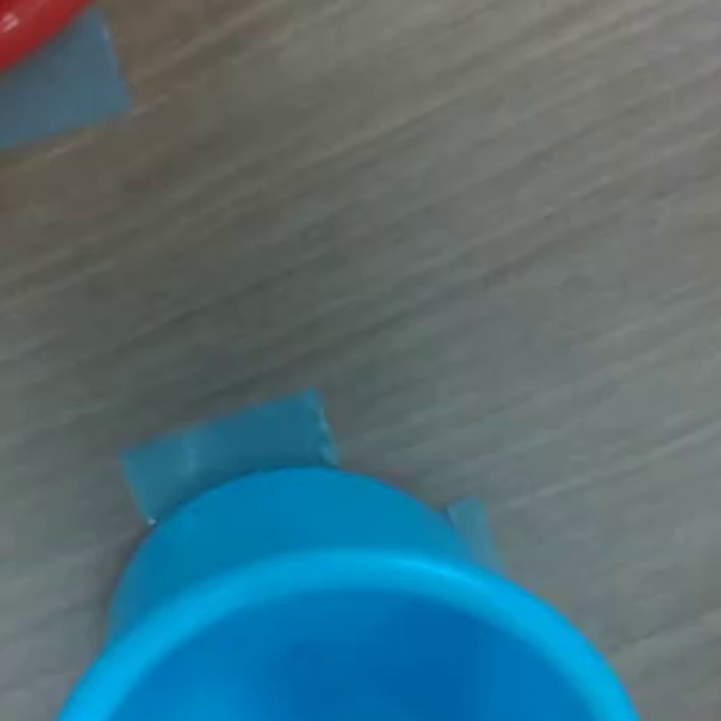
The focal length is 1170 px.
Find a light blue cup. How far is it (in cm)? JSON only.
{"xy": [305, 617], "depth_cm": 25.4}
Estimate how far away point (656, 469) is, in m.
0.252
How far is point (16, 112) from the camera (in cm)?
22.8
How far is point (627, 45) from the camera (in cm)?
22.8
